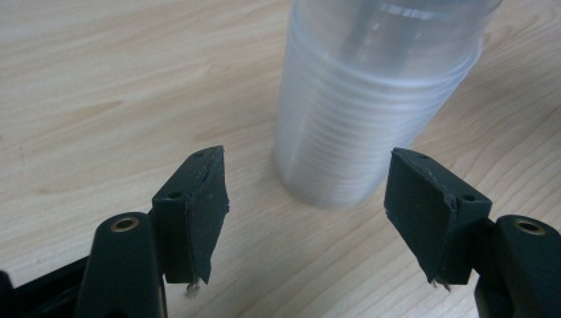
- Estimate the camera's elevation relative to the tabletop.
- The camera is at 0.155 metres.
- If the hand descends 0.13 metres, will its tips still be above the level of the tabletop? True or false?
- false
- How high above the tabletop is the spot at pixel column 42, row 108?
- It's 0.000 metres up.
